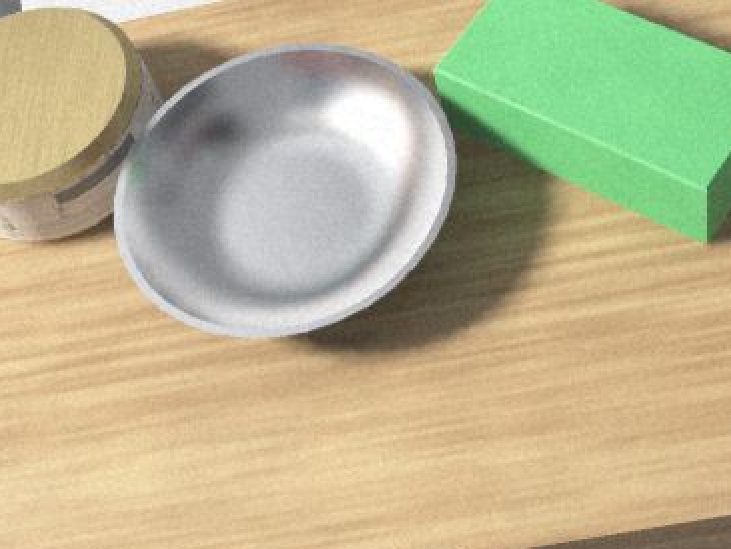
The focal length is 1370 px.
Where along the depth axis is the block @ 613,103, counting from the camera (metres)? Digits only.
0.434

Where along the depth axis is the can @ 35,123, counting from the camera (metres)? Digits only.
0.476

Where along the depth axis is the point at 473,475, counting from the camera (metres)? Digits only.
0.414

Where along the depth axis is the bowl @ 285,189, counting from the camera (metres)? Digits only.
0.479

Where along the depth axis is the point at 91,497, counting from the camera (metres)? Digits only.
0.438

Where along the depth axis is the point at 121,33, counting from the camera (metres)? Digits only.
0.493

Let me know whether the point at 605,289 is farther from the camera than 0.33 m.
Yes

